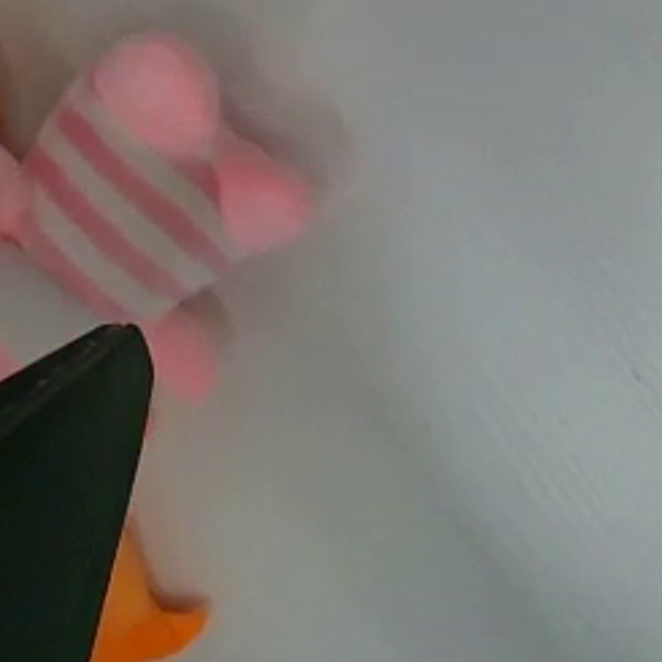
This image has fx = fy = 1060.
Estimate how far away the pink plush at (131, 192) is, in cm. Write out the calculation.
Actual size ~ 8.6 cm
Edges: (63, 284), (214, 81)
Apparent size = sqrt((214 - 63)**2 + (284 - 81)**2) = 253 px
Depth = focal length * actual size / apparent size = 1060 * 8.6 / 253 = 36.0 cm
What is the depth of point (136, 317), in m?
0.38
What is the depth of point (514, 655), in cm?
43.2
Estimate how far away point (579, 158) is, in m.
0.39
